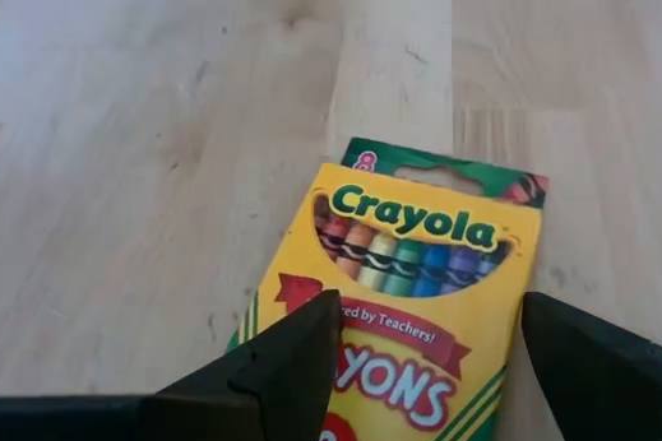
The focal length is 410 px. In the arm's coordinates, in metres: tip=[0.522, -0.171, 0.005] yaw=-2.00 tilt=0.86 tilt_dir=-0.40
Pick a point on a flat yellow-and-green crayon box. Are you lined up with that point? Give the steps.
Flat yellow-and-green crayon box: at (410, 306)
Spot straight below the gripper: (431, 305)
Offset right in the picture ≈ -0.005 m
Offset up in the picture ≈ -0.002 m
Picture right, in the arm's axes = (cos(yaw), sin(yaw)) = (cos(-2.00), sin(-2.00)) = (-0.416, -0.909)
Picture up, in the arm's axes = (-sin(yaw), cos(yaw)) = (0.909, -0.416)
Move = offset right × picture right + offset up × picture up = -0.005 × (-0.416, -0.909) + (-0.002) × (0.909, -0.416) = (0.000, 0.005) m
Goal = tip + move = (0.522, -0.171) + (0.000, 0.005) = (0.522, -0.166) m
Distance to move = √(0.000² + 0.005²) = 0.005 m
Lined up (within 0.02 m)? 0.005 < 0.02, so yes
